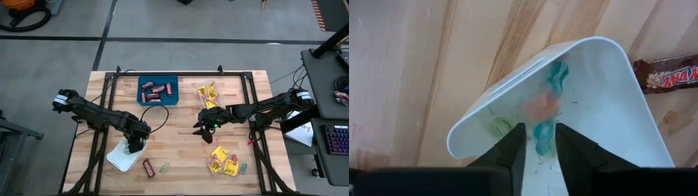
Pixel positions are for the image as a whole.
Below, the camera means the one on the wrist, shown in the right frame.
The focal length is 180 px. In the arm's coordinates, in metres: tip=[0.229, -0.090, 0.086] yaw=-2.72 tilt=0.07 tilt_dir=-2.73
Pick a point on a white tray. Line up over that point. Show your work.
White tray: pixel (632, 118)
Where the gripper would land: (528, 89)
Gap right in the picture ≈ 0.090 m
Gap up in the picture ≈ -0.014 m
Picture right, in the arm's axes = (cos(yaw), sin(yaw)) = (cos(-2.72), sin(-2.72)) = (-0.912, -0.409)
Picture up, in the arm's axes = (-sin(yaw), cos(yaw)) = (0.409, -0.912)
Move = gap right · picture right + gap up · picture up = 0.090 · (-0.912, -0.409) + (-0.014) · (0.409, -0.912) = (-0.088, -0.024) m
New position = tip + move = (0.229, -0.090) + (-0.088, -0.024) = (0.141, -0.114) m
Distance to move = √((-0.088)² + (-0.024)²) = 0.091 m
Already lined up (within 0.02 m)? 0.091 ≥ 0.02, so no
